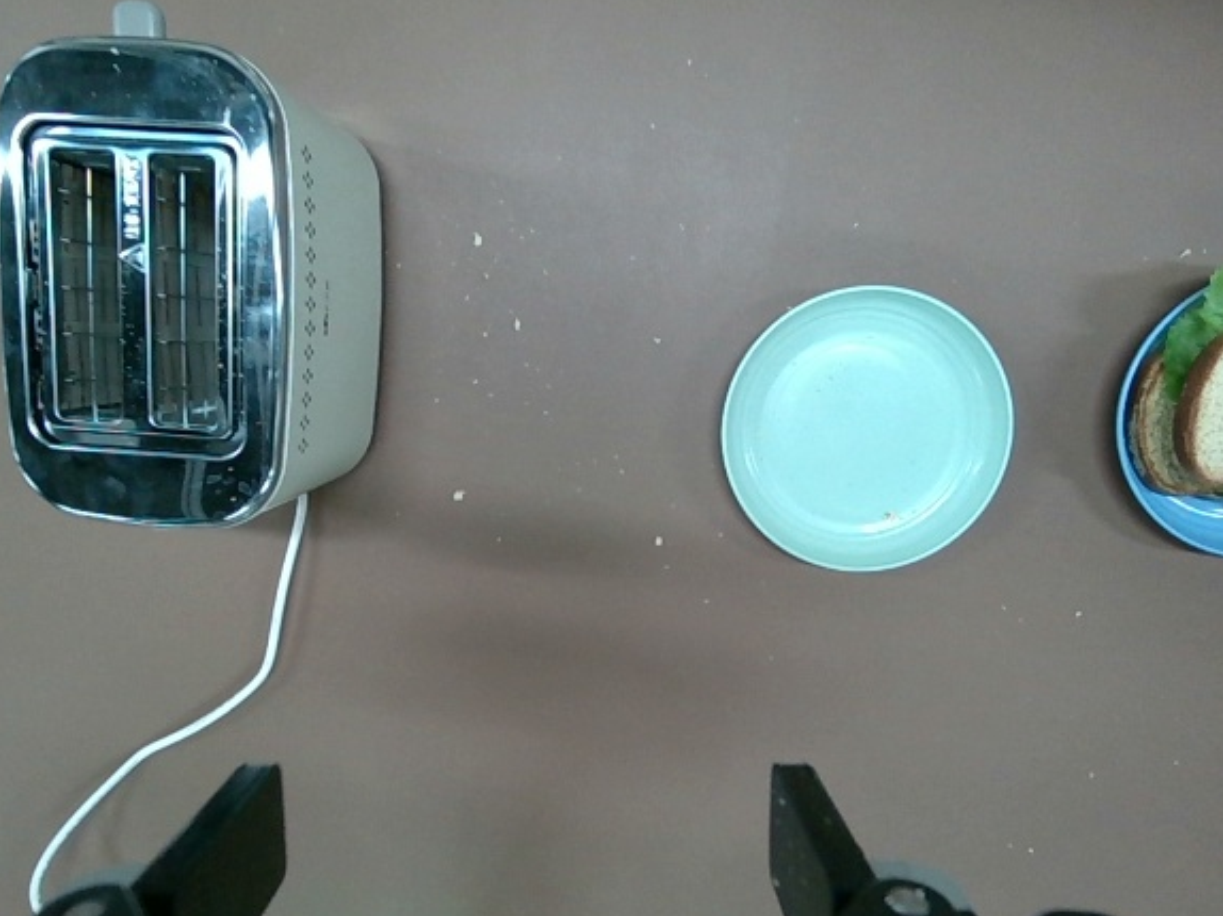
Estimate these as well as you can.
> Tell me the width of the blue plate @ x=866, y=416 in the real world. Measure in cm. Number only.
19.8
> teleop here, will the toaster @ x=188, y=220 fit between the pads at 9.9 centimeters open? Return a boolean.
False
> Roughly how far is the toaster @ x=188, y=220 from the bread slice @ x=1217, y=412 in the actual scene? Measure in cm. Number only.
62.6
